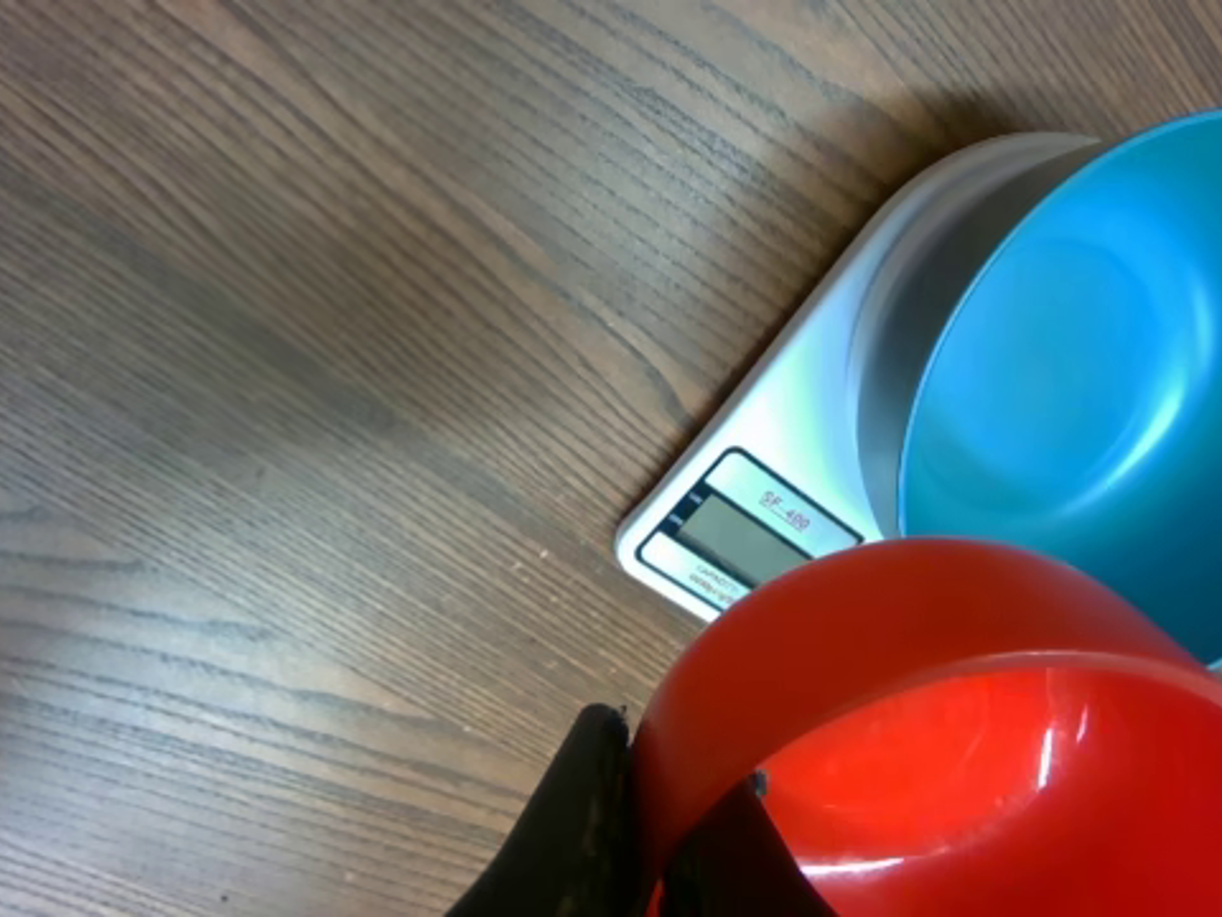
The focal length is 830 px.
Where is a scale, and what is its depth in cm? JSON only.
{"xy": [775, 495], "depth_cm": 29.3}
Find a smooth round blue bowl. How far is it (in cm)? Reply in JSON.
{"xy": [1182, 380], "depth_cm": 28.9}
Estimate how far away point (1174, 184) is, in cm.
24.0
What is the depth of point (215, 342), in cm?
25.5
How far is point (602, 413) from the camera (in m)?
0.29
